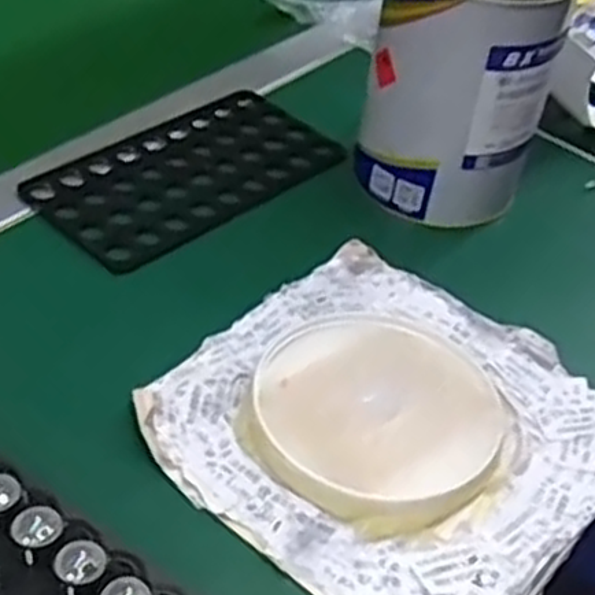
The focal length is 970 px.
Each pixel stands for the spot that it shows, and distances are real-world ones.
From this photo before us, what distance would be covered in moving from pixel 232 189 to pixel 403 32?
0.139 meters

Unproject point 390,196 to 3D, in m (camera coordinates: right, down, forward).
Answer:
(0.057, -0.062, 0.601)

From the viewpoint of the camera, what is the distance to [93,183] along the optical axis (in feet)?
1.942

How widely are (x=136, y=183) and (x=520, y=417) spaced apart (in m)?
0.272

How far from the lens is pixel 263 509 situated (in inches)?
16.89

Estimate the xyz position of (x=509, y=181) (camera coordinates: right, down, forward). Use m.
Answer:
(0.131, -0.072, 0.604)

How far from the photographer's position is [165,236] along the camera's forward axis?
563 mm

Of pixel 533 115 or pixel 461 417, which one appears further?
pixel 533 115

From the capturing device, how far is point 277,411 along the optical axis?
45.0cm

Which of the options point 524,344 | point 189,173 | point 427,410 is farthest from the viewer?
point 189,173

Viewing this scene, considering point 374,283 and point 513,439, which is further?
point 374,283

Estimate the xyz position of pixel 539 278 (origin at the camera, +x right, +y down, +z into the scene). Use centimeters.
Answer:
(16.9, -1.3, 68.0)

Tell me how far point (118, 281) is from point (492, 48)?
24.0cm

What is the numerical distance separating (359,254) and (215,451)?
161mm

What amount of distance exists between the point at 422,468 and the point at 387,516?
2.9 centimetres

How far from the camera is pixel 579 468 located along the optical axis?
1.523 feet

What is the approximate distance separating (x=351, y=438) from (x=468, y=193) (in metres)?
0.205

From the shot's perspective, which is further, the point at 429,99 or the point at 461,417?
the point at 429,99

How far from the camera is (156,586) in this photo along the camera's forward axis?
0.346 meters

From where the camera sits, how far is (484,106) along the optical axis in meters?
0.545

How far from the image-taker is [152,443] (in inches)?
17.45

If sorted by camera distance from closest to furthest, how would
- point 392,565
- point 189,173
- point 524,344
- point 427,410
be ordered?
point 392,565 → point 427,410 → point 524,344 → point 189,173

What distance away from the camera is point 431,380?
18.59 inches
